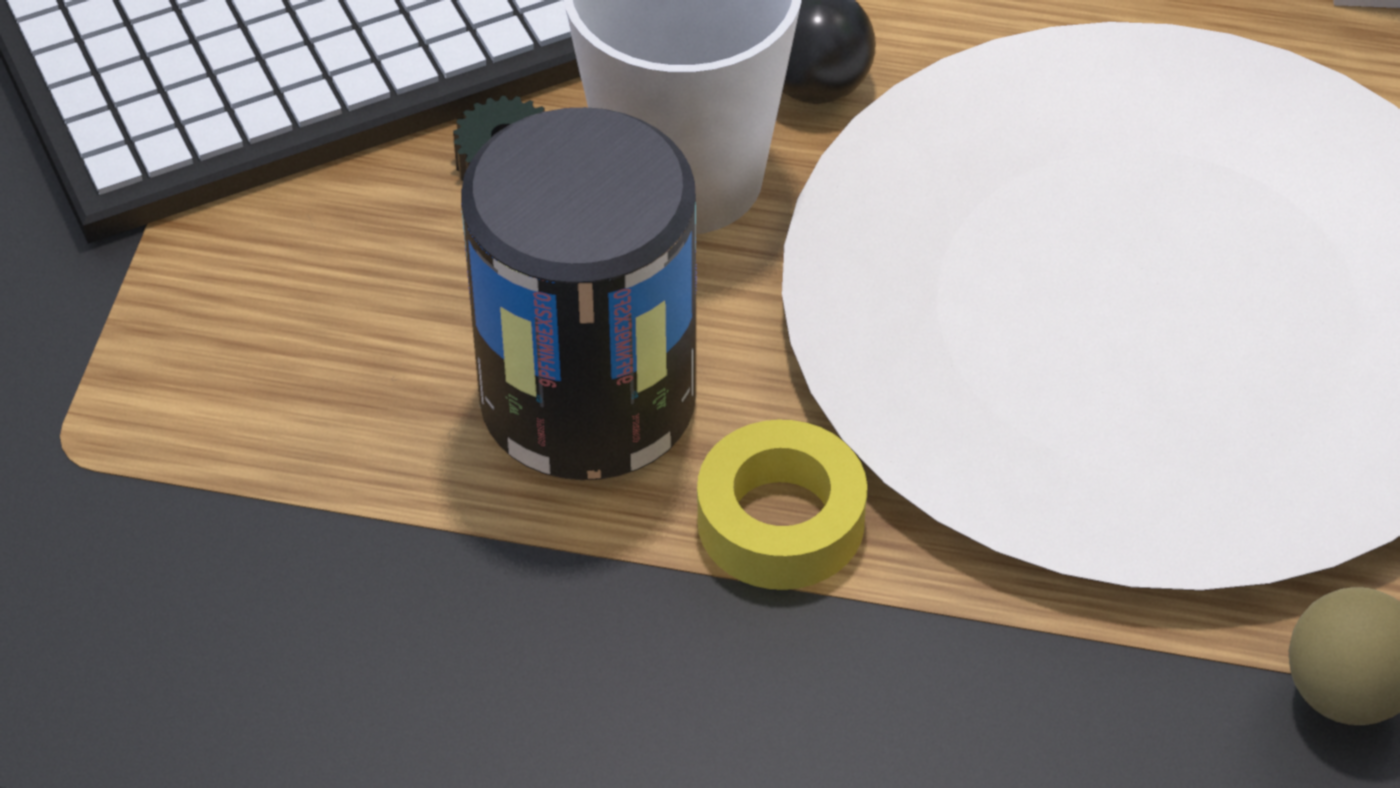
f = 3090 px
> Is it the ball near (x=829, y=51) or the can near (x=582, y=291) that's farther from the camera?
ball
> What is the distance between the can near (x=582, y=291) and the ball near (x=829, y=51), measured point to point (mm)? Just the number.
200
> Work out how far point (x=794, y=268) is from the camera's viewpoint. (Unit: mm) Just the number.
1072
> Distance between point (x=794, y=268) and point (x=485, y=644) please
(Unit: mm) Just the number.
179
